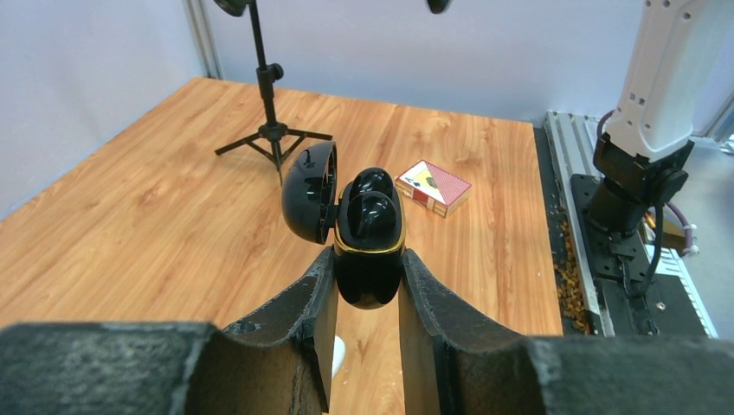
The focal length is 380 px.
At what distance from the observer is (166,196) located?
529 millimetres

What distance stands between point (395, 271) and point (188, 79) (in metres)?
0.838

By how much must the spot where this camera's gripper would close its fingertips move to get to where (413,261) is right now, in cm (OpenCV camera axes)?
(1.5, 0.0, -1.9)

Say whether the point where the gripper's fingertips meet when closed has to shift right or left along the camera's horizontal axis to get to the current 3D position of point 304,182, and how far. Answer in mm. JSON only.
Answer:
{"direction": "left", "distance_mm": 20}

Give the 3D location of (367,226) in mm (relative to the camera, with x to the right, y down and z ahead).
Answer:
(-2, 5, 111)

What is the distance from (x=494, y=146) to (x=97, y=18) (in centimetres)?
66.4

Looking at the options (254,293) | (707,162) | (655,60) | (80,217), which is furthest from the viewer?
(707,162)

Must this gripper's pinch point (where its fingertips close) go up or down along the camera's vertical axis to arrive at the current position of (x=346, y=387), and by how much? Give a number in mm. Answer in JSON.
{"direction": "down", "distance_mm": 148}

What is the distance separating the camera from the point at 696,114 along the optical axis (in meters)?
0.671

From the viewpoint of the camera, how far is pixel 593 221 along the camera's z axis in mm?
498

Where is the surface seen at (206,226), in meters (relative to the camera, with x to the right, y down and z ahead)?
(-0.220, 0.020, 0.491)

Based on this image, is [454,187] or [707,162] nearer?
[454,187]

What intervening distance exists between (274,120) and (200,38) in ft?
1.362

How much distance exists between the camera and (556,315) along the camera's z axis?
1.350 feet

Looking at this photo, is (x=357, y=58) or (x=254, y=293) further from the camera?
(x=357, y=58)

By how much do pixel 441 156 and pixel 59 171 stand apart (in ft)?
1.920

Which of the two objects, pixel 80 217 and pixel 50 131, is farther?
pixel 50 131

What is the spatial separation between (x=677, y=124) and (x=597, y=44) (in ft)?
1.172

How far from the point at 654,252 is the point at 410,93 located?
1.696 feet

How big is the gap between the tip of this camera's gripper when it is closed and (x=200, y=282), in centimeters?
34.7

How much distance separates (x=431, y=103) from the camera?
0.783m

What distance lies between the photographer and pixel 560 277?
470 mm

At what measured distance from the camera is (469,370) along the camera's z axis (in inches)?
1.84

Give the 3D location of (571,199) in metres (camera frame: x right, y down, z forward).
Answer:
(0.292, -0.017, 0.549)

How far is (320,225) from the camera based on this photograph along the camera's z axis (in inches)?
4.27

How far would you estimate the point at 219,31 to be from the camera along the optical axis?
2.566ft

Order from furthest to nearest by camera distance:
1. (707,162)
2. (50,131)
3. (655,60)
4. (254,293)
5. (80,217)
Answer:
(707,162)
(50,131)
(80,217)
(254,293)
(655,60)
